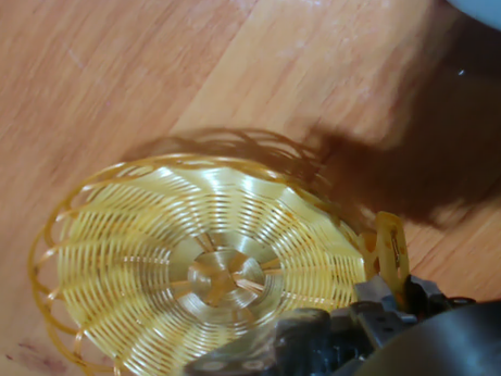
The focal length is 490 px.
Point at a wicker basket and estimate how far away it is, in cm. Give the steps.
Location: (195, 243)
Endpoints: (38, 306), (328, 203)
Size in the image = √((328 - 38)² + (306 - 203)²) = 308 px
Actual size ≈ 18.9 cm
Depth = focal length × actual size / size in the image = 490 × 18.9 / 308 = 30.1 cm
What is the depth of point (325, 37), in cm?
26.4
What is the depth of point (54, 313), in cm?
31.2
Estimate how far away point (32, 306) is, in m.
0.366
